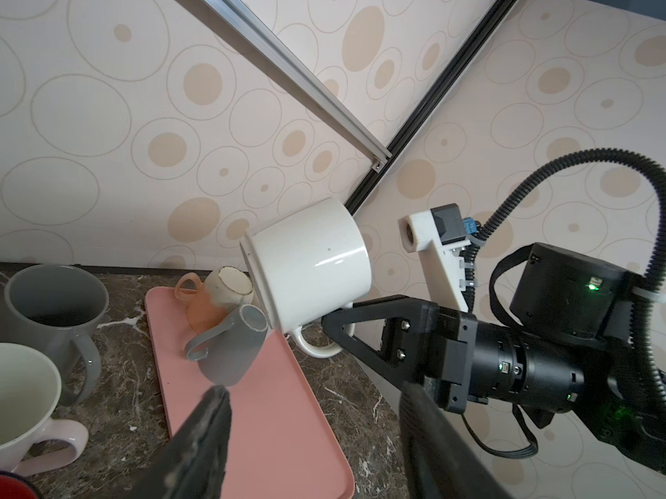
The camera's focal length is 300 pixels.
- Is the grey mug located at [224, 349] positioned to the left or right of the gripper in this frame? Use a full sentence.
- Relative to my fingers, the grey mug located at [224, 349] is on my left.
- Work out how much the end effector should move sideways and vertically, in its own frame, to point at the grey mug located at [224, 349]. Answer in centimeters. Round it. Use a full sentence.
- The sideways and vertical offset from the gripper's axis to the grey mug located at [224, 349] is 13 cm left and 26 cm down.
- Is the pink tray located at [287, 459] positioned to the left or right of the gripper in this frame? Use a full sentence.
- Relative to my fingers, the pink tray located at [287, 459] is on my left.
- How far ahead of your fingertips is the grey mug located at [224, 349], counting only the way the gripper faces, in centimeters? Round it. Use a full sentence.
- The fingertips would draw level with the grey mug located at [224, 349] after a forward move of 26 cm.
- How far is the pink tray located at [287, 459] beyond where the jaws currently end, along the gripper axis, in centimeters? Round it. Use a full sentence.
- The axial distance from the jaws to the pink tray located at [287, 459] is 19 cm.
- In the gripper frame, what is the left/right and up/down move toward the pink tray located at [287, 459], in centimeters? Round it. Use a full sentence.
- The alignment correction needed for the pink tray located at [287, 459] in the gripper's frame is 4 cm left and 38 cm down.
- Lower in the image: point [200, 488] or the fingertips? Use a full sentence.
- In the image, point [200, 488] appears lower than the fingertips.
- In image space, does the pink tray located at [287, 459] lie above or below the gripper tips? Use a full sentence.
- In the picture, the pink tray located at [287, 459] is below the gripper tips.
